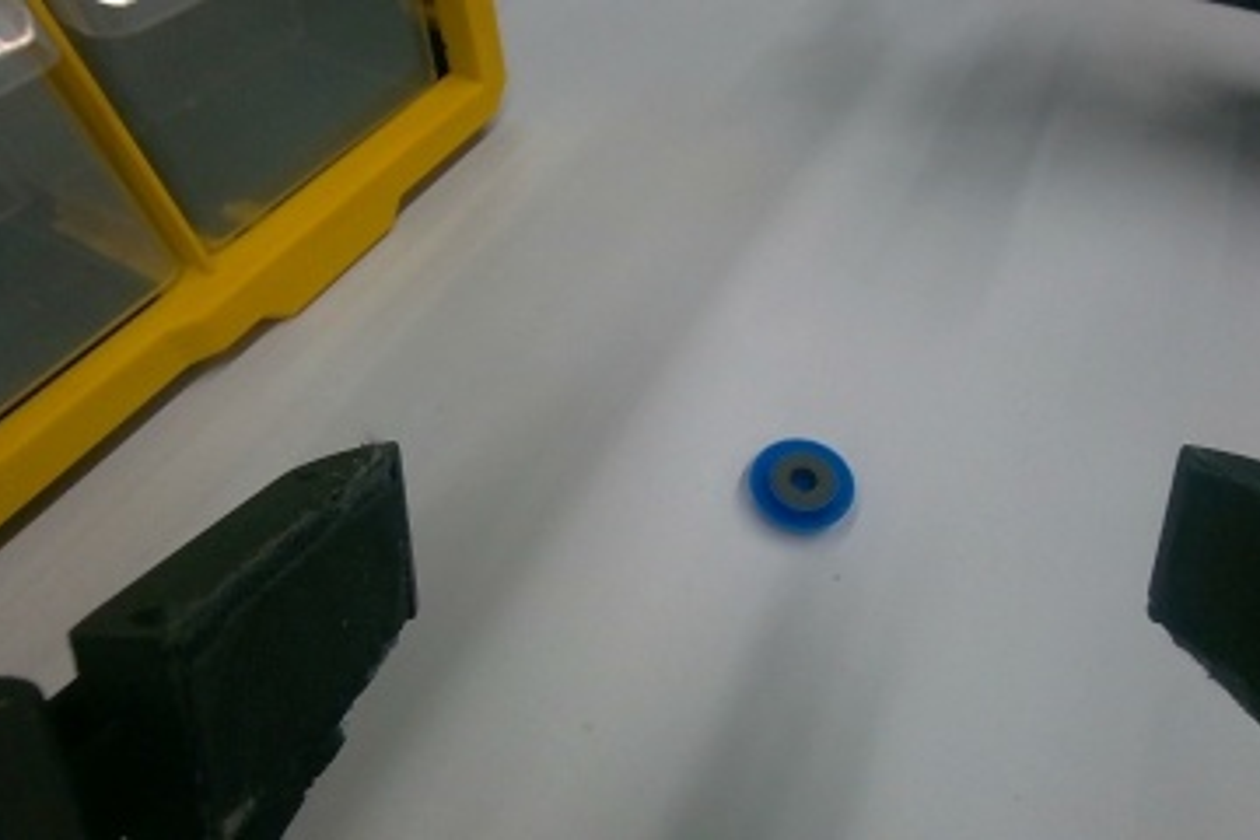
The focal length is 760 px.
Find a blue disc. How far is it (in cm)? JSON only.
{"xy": [799, 481], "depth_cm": 21.5}
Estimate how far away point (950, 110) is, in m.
0.332
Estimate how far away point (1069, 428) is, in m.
0.235
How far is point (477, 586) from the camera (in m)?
0.197
